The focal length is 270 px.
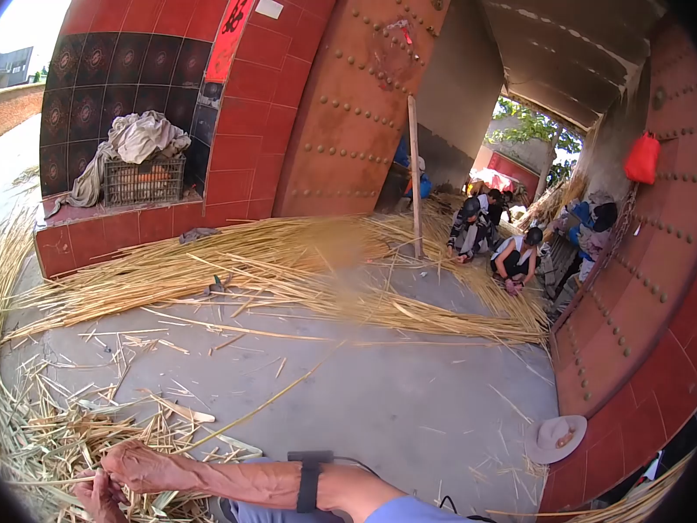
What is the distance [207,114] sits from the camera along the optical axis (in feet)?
3.397

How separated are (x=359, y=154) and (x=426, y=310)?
1.170m

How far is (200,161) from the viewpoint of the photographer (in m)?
1.118

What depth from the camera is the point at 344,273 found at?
1.497 m

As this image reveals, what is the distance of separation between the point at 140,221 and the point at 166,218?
0.464 feet

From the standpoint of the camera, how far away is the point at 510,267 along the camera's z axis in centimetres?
186.5

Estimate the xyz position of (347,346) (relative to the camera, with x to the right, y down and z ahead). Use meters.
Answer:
(-0.001, 0.359, 1.099)

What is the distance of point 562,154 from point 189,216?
5166 mm

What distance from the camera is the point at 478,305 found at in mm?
1645

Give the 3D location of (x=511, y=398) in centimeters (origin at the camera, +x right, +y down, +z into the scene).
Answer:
(82.7, 69.9, 104.1)

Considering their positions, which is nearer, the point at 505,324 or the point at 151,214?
the point at 151,214

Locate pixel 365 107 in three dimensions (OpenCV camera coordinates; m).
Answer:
(0.121, -1.042, 1.600)

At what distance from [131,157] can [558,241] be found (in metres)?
3.513

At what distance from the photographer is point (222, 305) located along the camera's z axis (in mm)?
1057

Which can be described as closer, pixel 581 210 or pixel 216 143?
pixel 216 143

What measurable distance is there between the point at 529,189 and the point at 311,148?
5672 millimetres

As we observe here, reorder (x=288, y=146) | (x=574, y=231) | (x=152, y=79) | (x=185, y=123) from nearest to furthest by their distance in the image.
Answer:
(x=152, y=79) → (x=185, y=123) → (x=288, y=146) → (x=574, y=231)

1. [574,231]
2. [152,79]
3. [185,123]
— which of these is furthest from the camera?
[574,231]

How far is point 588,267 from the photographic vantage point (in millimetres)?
1419

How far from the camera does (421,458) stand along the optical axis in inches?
27.38

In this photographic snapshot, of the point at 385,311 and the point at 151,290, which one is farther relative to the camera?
the point at 385,311

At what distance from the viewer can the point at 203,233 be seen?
1.238 metres

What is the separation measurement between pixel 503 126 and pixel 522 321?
4.473 metres
